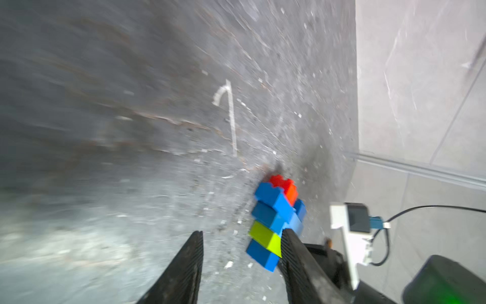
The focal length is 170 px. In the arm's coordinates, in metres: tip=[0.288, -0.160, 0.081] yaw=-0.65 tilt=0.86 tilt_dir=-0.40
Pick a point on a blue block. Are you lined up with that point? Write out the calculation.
Blue block: at (273, 218)
Going straight down, the gripper lands at: (179, 195)
Gap right in the image: about 0.099 m
Gap up in the image: about -0.062 m
Image right, in the arm's axes = (cos(yaw), sin(yaw)) = (cos(-0.65), sin(-0.65)) = (0.796, -0.605)
Image up, in the arm's axes = (-sin(yaw), cos(yaw)) = (0.605, 0.796)
Move = gap right * image right + gap up * image up = 0.099 * (0.796, -0.605) + (-0.062) * (0.605, 0.796) = (0.041, -0.109) m
Target = tip + move = (0.288, -0.160) + (0.041, -0.109) = (0.329, -0.269) m
Distance to move = sqrt(0.041^2 + (-0.109)^2) = 0.116 m
Lined up (within 0.02 m)? 0.116 >= 0.02, so no
